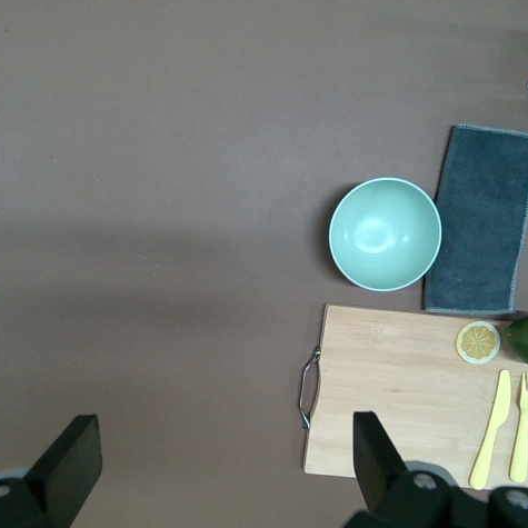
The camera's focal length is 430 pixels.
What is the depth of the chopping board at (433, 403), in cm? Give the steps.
Physical size ≈ 20.6 cm
Edge pixels: (428, 463), (441, 315)
Apparent size = √((441 − 428)² + (463 − 315)²) = 149 px
Depth = focal length × physical size / apparent size = 430 × 20.6 / 149 = 59.4 cm
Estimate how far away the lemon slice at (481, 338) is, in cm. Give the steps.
Physical size ≈ 5.6 cm
Edge pixels: (462, 357), (493, 327)
Apparent size = √((493 − 462)² + (357 − 327)²) = 43 px
Depth = focal length × physical size / apparent size = 430 × 5.6 / 43 = 56.0 cm
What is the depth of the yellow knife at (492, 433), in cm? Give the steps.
Physical size ≈ 16.2 cm
Edge pixels: (477, 488), (508, 377)
Apparent size = √((508 − 477)² + (488 − 377)²) = 115 px
Depth = focal length × physical size / apparent size = 430 × 16.2 / 115 = 60.6 cm
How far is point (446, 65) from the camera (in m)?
0.53
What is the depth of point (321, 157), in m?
0.54
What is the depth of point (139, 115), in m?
0.53
